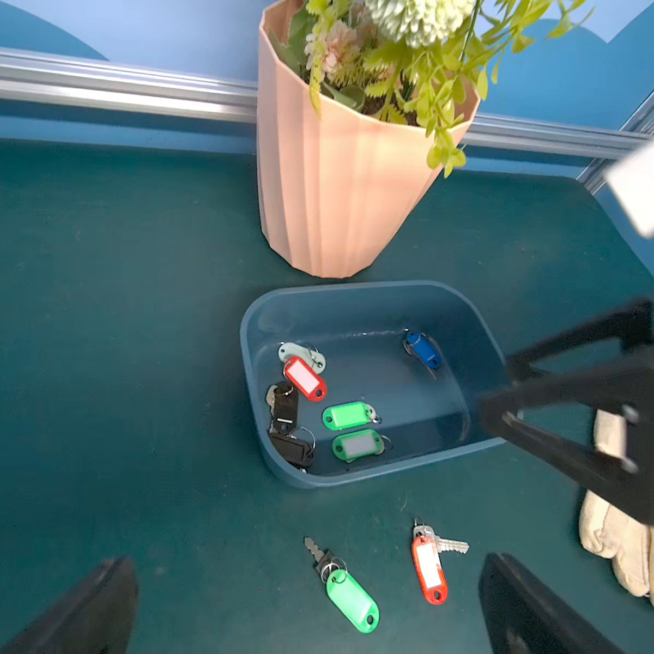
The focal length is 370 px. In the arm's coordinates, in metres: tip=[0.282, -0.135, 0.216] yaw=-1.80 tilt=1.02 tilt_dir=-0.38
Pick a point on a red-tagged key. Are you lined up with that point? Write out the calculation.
Red-tagged key: at (429, 569)
Going straight down, the gripper lands at: (244, 568)
Offset right in the image ≈ 0.148 m
Offset up in the image ≈ -0.001 m
Image right, in the arm's axes = (cos(yaw), sin(yaw)) = (cos(-1.80), sin(-1.80)) = (-0.227, -0.974)
Image up, in the arm's axes = (-sin(yaw), cos(yaw)) = (0.974, -0.227)
Move = offset right · image right + offset up · image up = 0.148 · (-0.227, -0.974) + (-0.001) · (0.974, -0.227) = (-0.035, -0.144) m
New position = tip + move = (0.282, -0.135) + (-0.035, -0.144) = (0.247, -0.279) m
Length of the move = √((-0.035)² + (-0.144)²) = 0.148 m
Lined up (within 0.02 m)? 0.148 ≥ 0.02, so no
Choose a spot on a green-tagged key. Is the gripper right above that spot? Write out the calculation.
Green-tagged key: at (349, 599)
Going straight down, the gripper lands at: (244, 568)
Offset right in the image ≈ 0.077 m
Offset up in the image ≈ -0.019 m
Image right, in the arm's axes = (cos(yaw), sin(yaw)) = (cos(-1.80), sin(-1.80)) = (-0.227, -0.974)
Image up, in the arm's axes = (-sin(yaw), cos(yaw)) = (0.974, -0.227)
Move = offset right · image right + offset up · image up = 0.077 · (-0.227, -0.974) + (-0.019) · (0.974, -0.227) = (-0.036, -0.071) m
New position = tip + move = (0.282, -0.135) + (-0.036, -0.071) = (0.246, -0.206) m
Length of the move = √((-0.036)² + (-0.071)²) = 0.080 m
Lined up (within 0.02 m)? 0.080 ≥ 0.02, so no
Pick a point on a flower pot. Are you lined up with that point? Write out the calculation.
Flower pot: at (334, 186)
Going straight down, the gripper lands at: (244, 568)
Offset right in the image ≈ 0.044 m
Offset up in the image ≈ 0.262 m
Image right, in the arm's axes = (cos(yaw), sin(yaw)) = (cos(-1.80), sin(-1.80)) = (-0.227, -0.974)
Image up, in the arm's axes = (-sin(yaw), cos(yaw)) = (0.974, -0.227)
Move = offset right · image right + offset up · image up = 0.044 · (-0.227, -0.974) + 0.262 · (0.974, -0.227) = (0.245, -0.102) m
New position = tip + move = (0.282, -0.135) + (0.245, -0.102) = (0.527, -0.237) m
Length of the move = √(0.245² + (-0.102)²) = 0.265 m
Lined up (within 0.02 m)? 0.265 ≥ 0.02, so no
